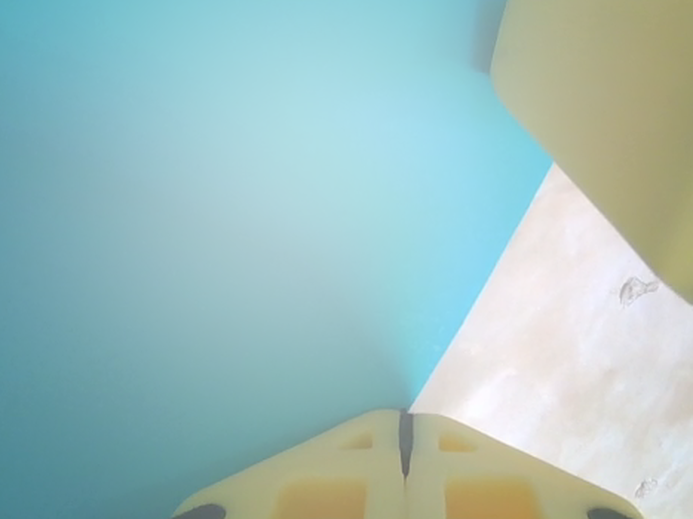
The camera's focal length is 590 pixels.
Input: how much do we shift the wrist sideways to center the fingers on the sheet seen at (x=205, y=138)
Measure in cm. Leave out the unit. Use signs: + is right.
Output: -2
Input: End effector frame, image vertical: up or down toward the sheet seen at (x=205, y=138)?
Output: up
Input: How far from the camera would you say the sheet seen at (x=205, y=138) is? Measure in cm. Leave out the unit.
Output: 6
